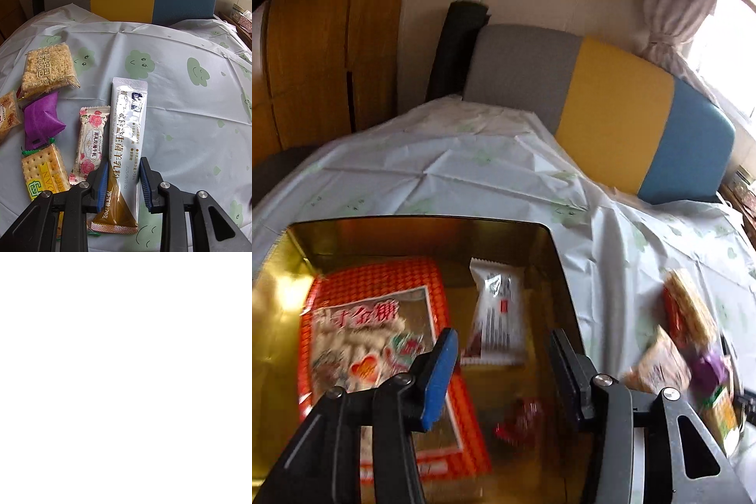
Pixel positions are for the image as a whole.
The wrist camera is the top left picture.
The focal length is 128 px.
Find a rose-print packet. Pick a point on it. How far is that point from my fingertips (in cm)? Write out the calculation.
Where the fingertips would meet: pixel (124, 161), depth ≈ 12.9 cm
Rose-print packet: pixel (91, 141), depth ≈ 11.8 cm
Ahead = object depth - fingertip depth = 11.8 - 12.9 = -1.1 cm
Right of the fingertips ≈ -3.1 cm
Down from the fingertips ≈ -2.2 cm
Distance = √(ahead² + right² + down²) = √((-1.1)² + (-3.1)² + (-2.2)²) = 4.0 cm
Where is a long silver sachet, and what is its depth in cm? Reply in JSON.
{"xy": [128, 116], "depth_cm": 12.7}
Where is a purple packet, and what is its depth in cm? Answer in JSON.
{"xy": [40, 120], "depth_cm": 11.0}
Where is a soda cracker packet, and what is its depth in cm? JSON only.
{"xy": [43, 173], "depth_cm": 9.8}
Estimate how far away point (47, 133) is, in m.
0.114
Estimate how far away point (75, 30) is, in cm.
21.1
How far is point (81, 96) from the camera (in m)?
0.151
